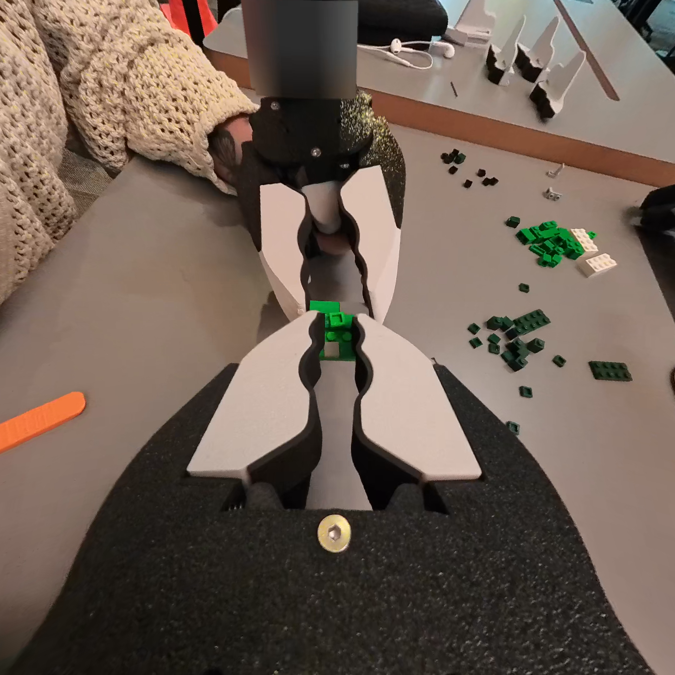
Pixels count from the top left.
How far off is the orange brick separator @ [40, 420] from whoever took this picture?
171 mm
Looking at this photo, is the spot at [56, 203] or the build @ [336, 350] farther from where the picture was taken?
the spot at [56, 203]
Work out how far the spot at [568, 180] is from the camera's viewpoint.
373 mm
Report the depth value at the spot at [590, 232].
324 mm
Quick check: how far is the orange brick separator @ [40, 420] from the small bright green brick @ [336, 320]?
191 mm
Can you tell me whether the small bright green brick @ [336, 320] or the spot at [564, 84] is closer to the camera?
the small bright green brick @ [336, 320]
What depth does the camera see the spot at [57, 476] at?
164 mm
